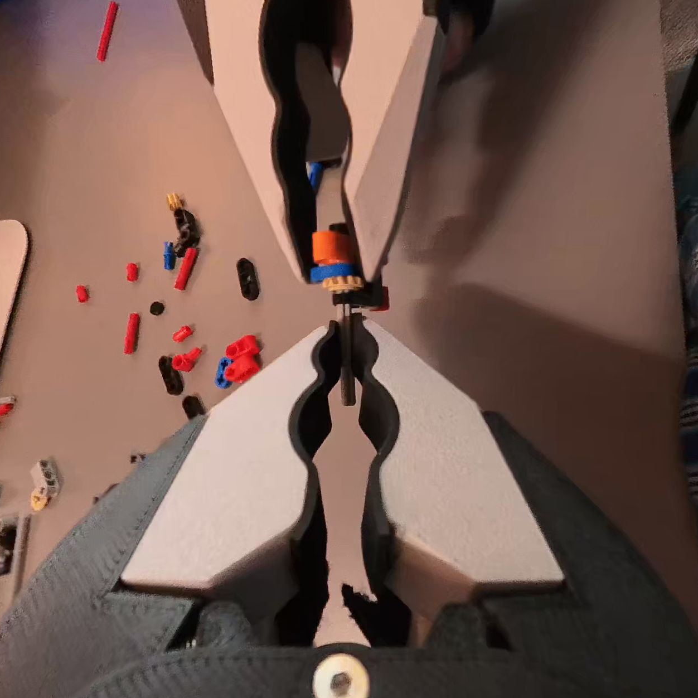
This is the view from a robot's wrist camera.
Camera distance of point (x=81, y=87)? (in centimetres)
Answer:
About 34.2 centimetres.
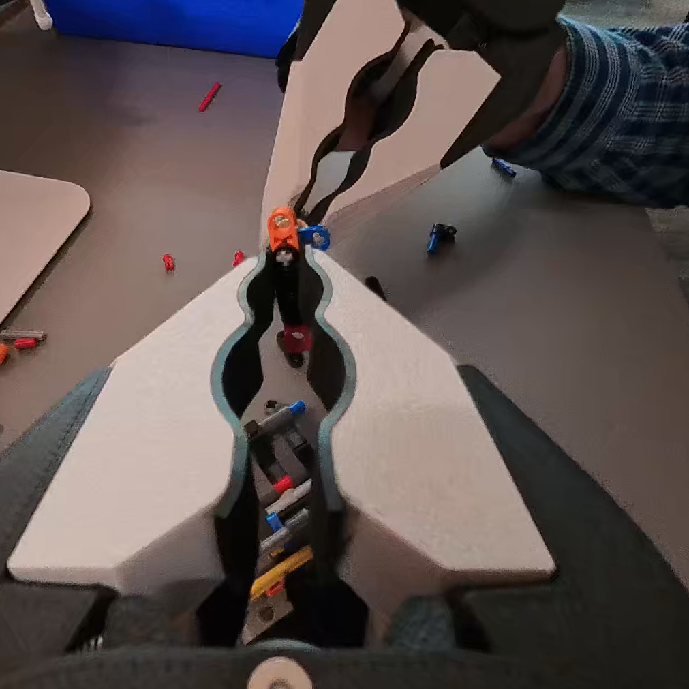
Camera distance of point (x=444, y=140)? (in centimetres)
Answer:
About 18.8 centimetres.
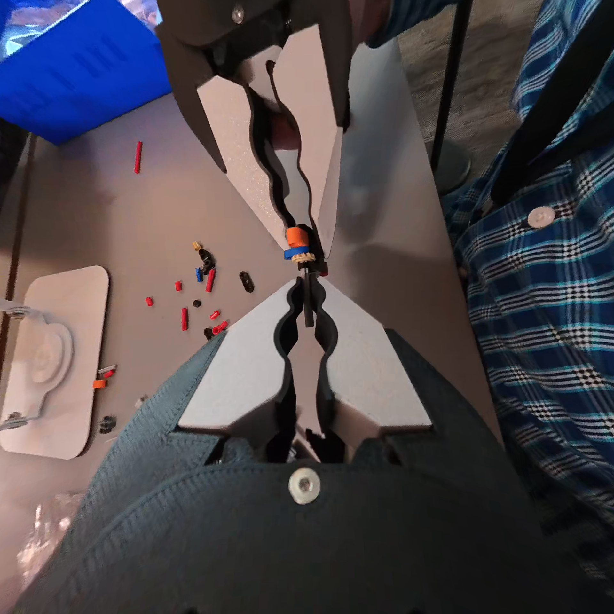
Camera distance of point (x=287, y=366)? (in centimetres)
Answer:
About 8.0 centimetres.
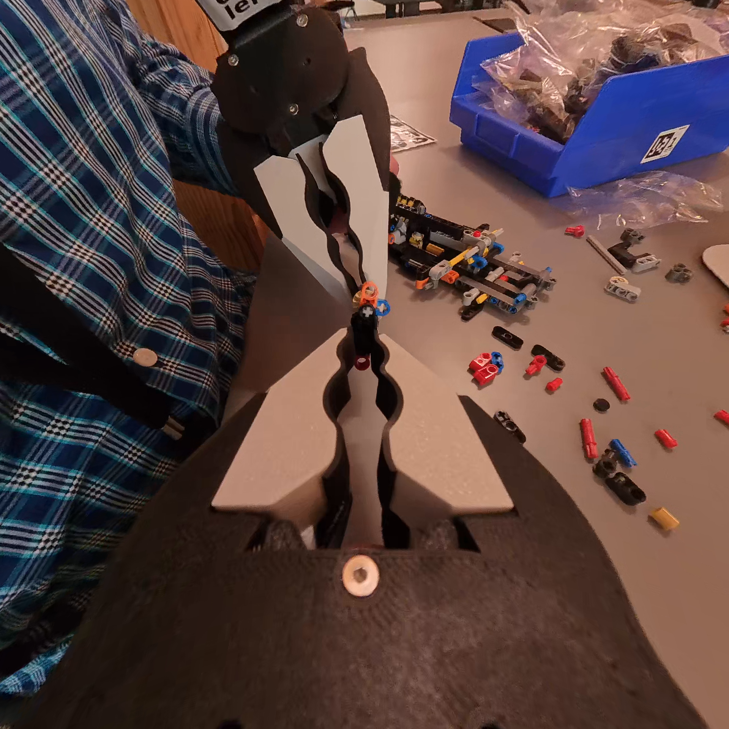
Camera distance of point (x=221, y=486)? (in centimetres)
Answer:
About 6.7 centimetres.
